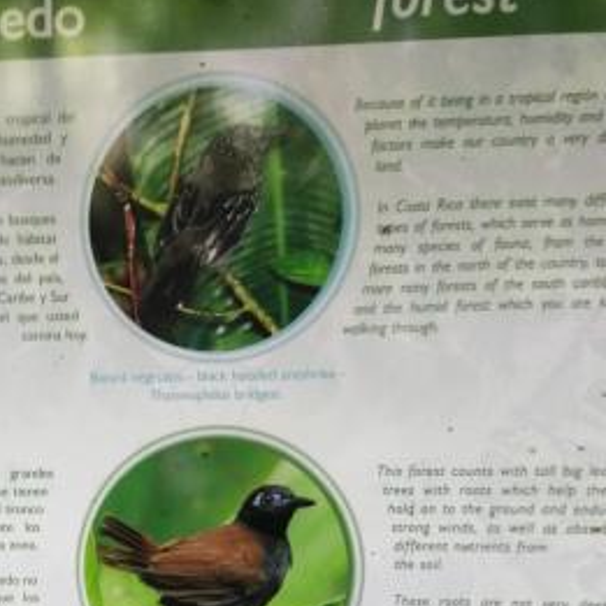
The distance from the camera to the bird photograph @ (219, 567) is 96.7 centimetres.
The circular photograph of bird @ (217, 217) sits 94.3 centimetres from the camera.
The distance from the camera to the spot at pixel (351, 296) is 93.2 centimetres.
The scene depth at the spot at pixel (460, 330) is 92.8 centimetres.
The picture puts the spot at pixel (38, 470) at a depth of 96.7 centimetres.
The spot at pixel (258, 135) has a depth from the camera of 93.3 centimetres.
